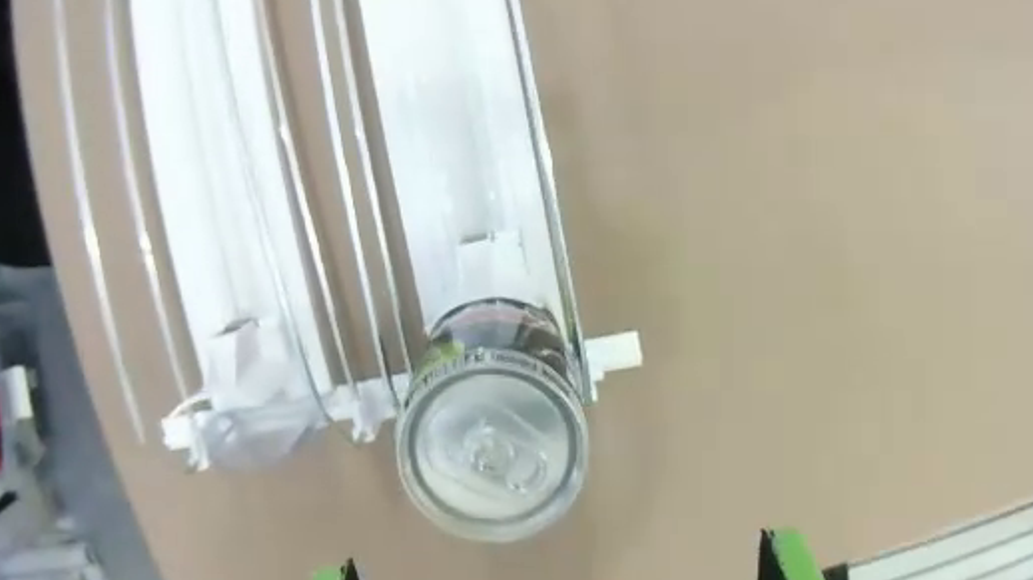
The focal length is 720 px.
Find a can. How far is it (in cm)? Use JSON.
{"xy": [491, 431], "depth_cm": 20.1}
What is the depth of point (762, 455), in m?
0.366
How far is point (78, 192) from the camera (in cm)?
32.0
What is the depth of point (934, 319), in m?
0.349
